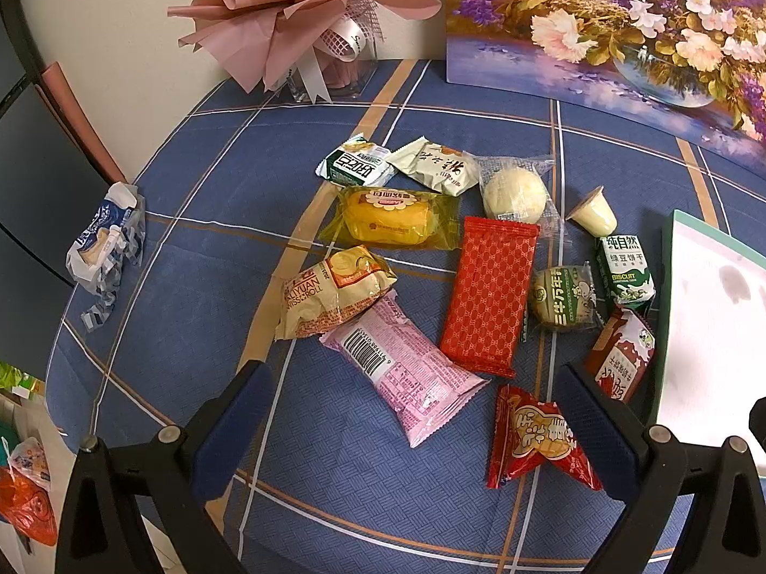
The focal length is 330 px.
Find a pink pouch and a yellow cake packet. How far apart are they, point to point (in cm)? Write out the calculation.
Pink pouch: at (418, 381), depth ≈ 19.4 cm
Yellow cake packet: at (387, 217), depth ≈ 26.0 cm
Gap in the image plane ≈ 11.1 cm
Depth gap = 26.0 - 19.4 = 6.6 cm
Straight-line distance = √(gap in the image plane² + depth gap²) = √(11.1² + 6.6²) = 12.9 cm
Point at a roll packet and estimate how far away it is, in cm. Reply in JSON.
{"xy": [441, 169], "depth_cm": 29.6}
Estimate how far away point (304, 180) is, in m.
0.341
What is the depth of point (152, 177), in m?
0.401
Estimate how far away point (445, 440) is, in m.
0.205
